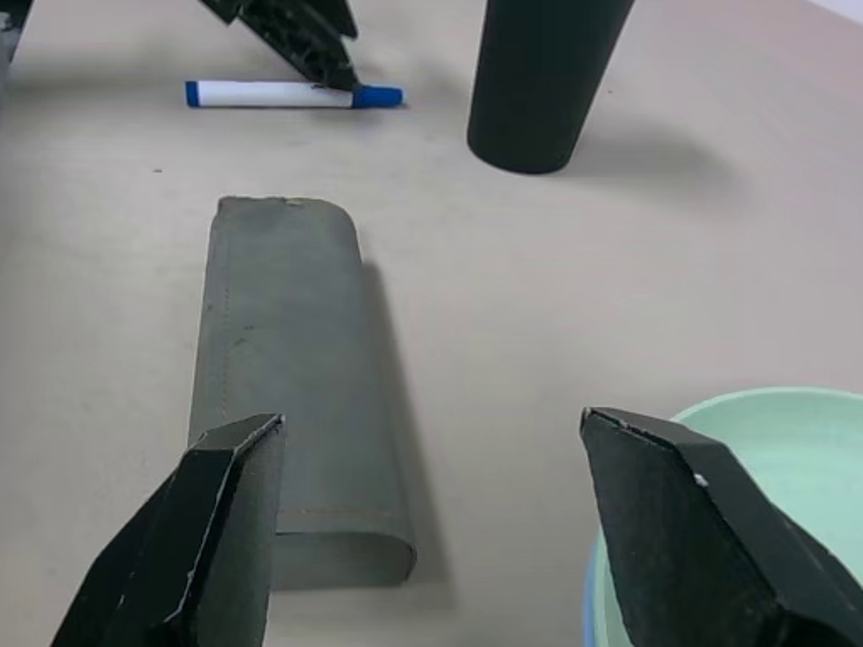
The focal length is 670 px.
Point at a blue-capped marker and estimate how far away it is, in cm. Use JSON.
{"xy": [201, 95], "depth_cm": 35.5}
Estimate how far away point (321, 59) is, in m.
0.353
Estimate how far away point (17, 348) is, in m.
0.222
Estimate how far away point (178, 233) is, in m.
0.278
